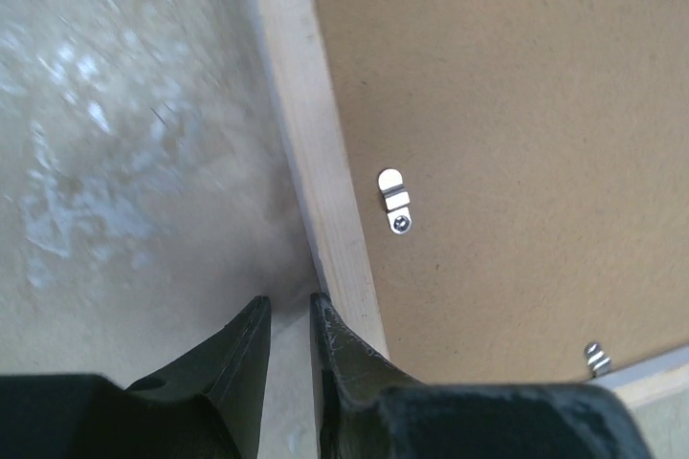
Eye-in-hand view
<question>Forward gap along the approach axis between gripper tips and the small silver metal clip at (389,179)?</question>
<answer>Approx. 0.03 m.</answer>
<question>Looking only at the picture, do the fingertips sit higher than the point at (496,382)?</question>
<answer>Yes.</answer>
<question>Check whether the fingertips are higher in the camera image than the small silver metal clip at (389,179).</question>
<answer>No.</answer>
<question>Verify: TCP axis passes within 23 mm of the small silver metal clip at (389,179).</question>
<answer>No.</answer>
